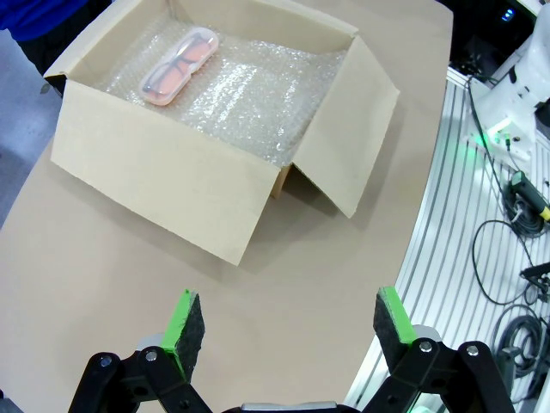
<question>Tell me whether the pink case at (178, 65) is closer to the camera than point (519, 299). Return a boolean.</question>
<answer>True</answer>
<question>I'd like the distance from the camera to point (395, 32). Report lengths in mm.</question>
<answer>555 millimetres.</answer>
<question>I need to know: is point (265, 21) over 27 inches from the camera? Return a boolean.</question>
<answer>False</answer>
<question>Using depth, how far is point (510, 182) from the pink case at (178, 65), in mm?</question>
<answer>791 millimetres.</answer>
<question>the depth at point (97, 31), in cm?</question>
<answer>38.2 centimetres.</answer>
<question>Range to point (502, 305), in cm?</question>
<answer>55.4 centimetres.</answer>
